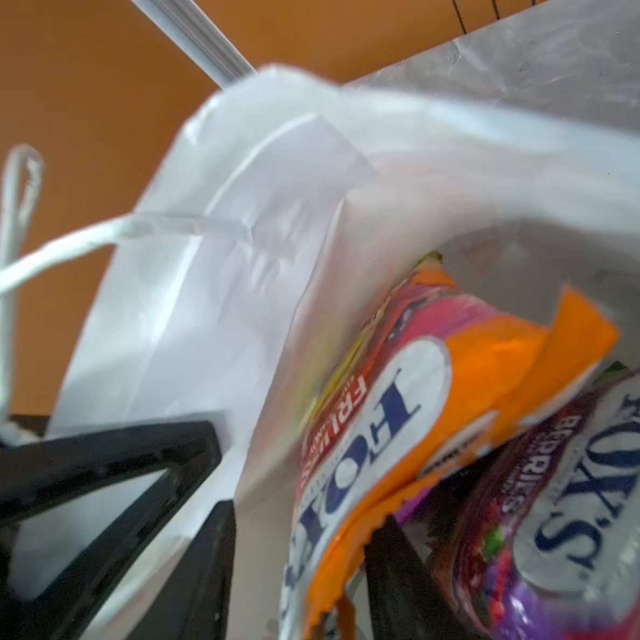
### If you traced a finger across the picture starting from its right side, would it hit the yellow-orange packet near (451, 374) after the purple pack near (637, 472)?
Yes.

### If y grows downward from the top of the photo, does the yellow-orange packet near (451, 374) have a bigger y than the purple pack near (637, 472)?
No.

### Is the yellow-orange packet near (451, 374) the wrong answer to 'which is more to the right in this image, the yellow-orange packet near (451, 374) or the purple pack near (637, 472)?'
Yes.

